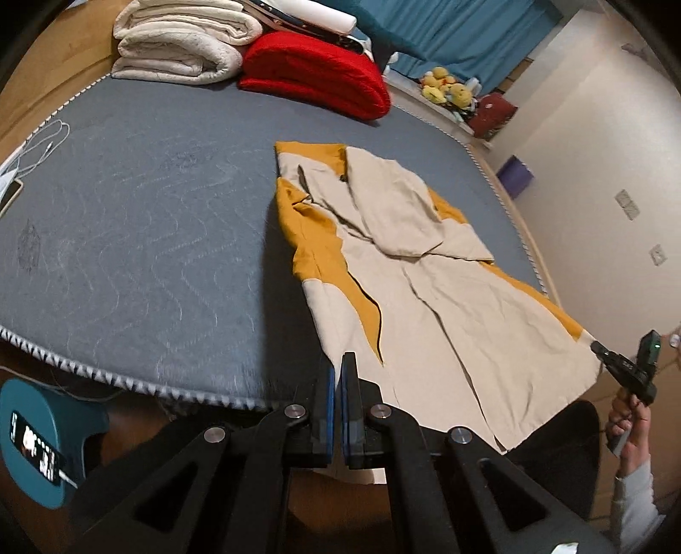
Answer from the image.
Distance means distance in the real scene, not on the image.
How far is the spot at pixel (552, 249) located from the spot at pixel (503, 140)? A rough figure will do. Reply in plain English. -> approx 804 millimetres
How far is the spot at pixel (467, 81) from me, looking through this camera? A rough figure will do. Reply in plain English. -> Around 1370 millimetres.
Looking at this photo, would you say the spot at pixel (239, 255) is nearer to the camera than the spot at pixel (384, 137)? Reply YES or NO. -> YES
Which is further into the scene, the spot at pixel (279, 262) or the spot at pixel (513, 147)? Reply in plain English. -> The spot at pixel (513, 147) is deeper.
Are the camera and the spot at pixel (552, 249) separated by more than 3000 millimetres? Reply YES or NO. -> NO
